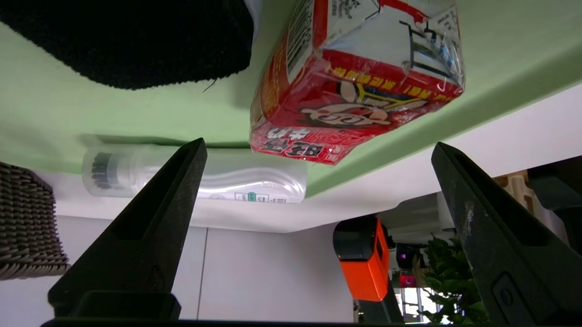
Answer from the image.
[request] distance camera the surface at x=218, y=62
Answer in cm. No need to be exact. Tell me briefly.
[reply] The estimated depth of the surface at x=218, y=62 from the camera is 8 cm.
[request] Give me the depth of the surface at x=464, y=278. Answer in cm. No need to be exact. Tell me briefly.
[reply] Measured from the camera, the surface at x=464, y=278 is 277 cm away.
[request] What's the straight distance from the surface at x=27, y=222 over to the pack at x=359, y=86? Answer in cm. No need to be exact. Tell me briefly.
[reply] The Euclidean distance from the surface at x=27, y=222 to the pack at x=359, y=86 measures 34 cm.
[request] The surface at x=534, y=289 is how far from the camera? Answer in cm. No need to be exact. Tell me briefly.
[reply] Looking through the camera, the surface at x=534, y=289 is about 6 cm away.
[request] What distance is there between the surface at x=534, y=289 and the surface at x=156, y=131? Answer in cm. No need to be exact. Tell me briefly.
[reply] A string stretched from the surface at x=534, y=289 to the surface at x=156, y=131 would measure 21 cm.
